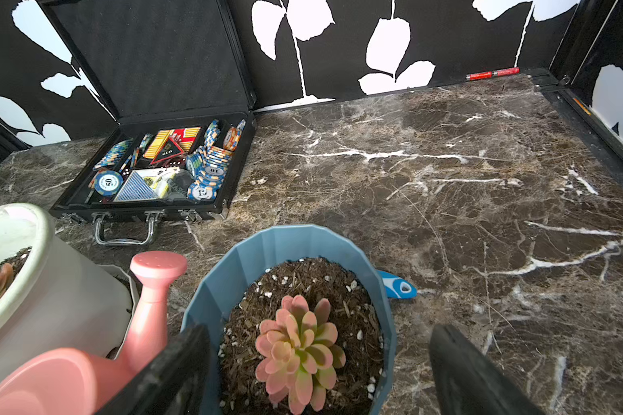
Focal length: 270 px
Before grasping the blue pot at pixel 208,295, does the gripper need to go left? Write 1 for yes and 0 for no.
1
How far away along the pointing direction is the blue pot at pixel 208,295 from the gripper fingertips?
77 mm
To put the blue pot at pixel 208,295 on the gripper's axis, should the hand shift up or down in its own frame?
down
